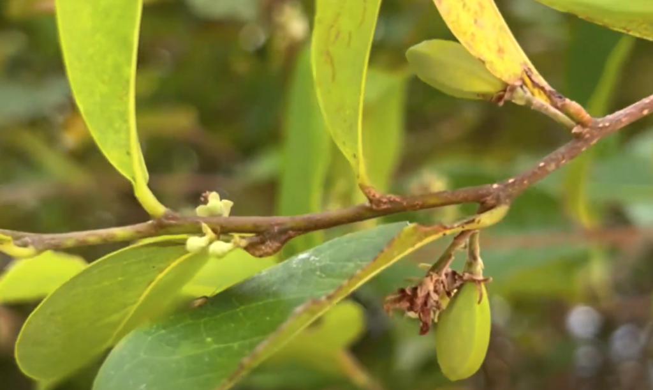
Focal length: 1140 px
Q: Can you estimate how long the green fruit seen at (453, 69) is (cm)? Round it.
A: 2 cm
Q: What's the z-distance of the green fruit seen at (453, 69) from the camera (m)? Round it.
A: 0.20 m
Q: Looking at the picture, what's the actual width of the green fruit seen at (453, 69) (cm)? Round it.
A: 1 cm
